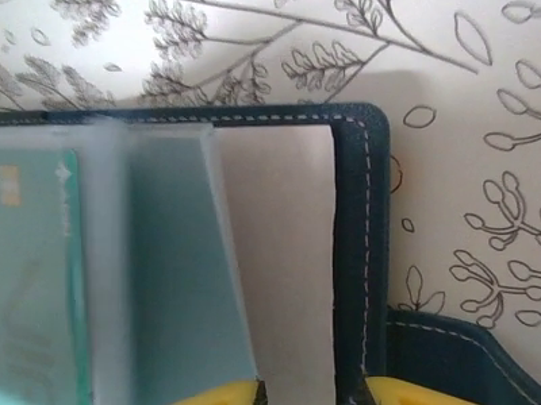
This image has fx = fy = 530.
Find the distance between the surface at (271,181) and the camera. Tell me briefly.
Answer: Estimated at 10.8 centimetres.
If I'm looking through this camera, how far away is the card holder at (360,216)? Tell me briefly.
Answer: 10.3 centimetres, roughly.
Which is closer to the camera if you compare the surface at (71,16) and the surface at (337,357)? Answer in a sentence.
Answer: The surface at (337,357) is nearer the lens.
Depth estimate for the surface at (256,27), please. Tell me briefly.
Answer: Estimated at 11.8 centimetres.
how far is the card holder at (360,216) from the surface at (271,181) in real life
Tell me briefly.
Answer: Close to 2.0 centimetres.
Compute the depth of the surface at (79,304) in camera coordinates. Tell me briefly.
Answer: Estimated at 13.7 centimetres.
